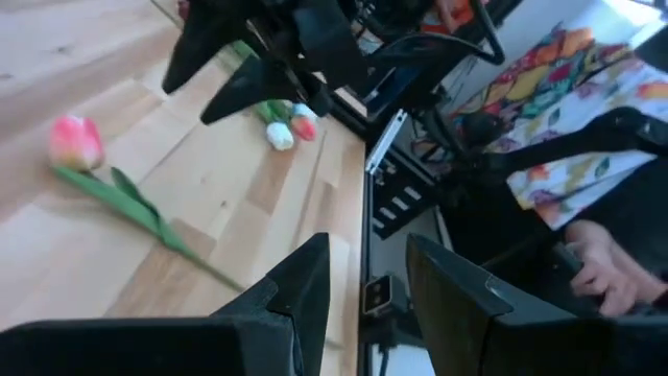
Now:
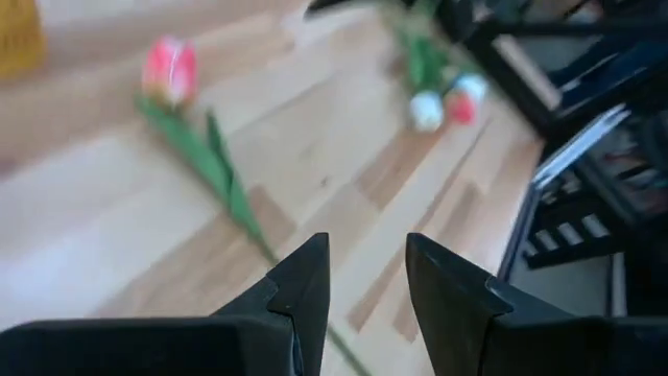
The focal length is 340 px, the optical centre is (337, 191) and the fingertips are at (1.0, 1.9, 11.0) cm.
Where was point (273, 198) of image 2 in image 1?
[191, 225]
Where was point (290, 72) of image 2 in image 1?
[167, 124]
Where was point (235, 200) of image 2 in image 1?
[164, 232]
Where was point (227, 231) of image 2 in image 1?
[164, 256]
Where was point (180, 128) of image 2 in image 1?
[103, 185]
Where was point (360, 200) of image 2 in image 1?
[254, 209]
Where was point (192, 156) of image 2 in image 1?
[119, 205]
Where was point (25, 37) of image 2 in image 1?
out of view
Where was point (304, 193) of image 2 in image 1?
[212, 215]
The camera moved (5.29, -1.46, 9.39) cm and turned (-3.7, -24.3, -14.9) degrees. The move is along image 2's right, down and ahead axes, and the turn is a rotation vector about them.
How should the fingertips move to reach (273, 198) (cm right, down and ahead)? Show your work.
In image 1: (191, 225)
Lens distortion: small
With the camera's turn undone = (191, 225) rotated by (3.7, 24.3, 14.9) degrees = (341, 183)
Disparity in x = 341 - 273 = 68 px
Pixels from centre = 341 - 337 = 4 px
Depth = (focal length * move right - pixels from centre * move ahead) / disparity = (340 * 5.29 - 4 * 9.39) / 68 = (1798.6 - 37.56) / 68 = 1761.04 / 68 = 25.9 cm
Right of the camera = (x - centre x) * depth / focal length = (273 - 337) * 25.9 / 340 = -4.9 cm
Down from the camera = (y - centre y) * depth / focal length = (198 - 191) * 25.9 / 340 = 0.5 cm
From the fingertips = (right, down, depth) - fingertips = (-4.9, 0.5, 25.9) - (1.0, 1.9, 11.0) = (-5.9, -1.4, 14.9) cm
Between the fingers? no
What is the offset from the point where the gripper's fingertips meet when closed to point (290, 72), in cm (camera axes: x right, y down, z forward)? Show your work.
In image 1: (167, 124)
Lens distortion: small
With the camera's turn undone = (167, 124) rotated by (3.7, 24.3, 14.9) degrees = (344, 88)
Disparity in x = 344 - 290 = 54 px
Pixels from centre = 344 - 337 = 7 px
Depth = (focal length * move right - pixels from centre * move ahead) / disparity = (340 * 5.29 - 7 * 9.39) / 54 = (1798.6 - 65.73) / 54 = 1732.87 / 54 = 32.1 cm
Right of the camera = (x - centre x) * depth / focal length = (290 - 337) * 32.1 / 340 = -4.4 cm
Down from the camera = (y - centre y) * depth / focal length = (72 - 191) * 32.1 / 340 = -11.2 cm
From the fingertips = (right, down, depth) - fingertips = (-4.4, -11.2, 32.1) - (1.0, 1.9, 11.0) = (-5.4, -13.1, 21.1) cm
Between the fingers? no
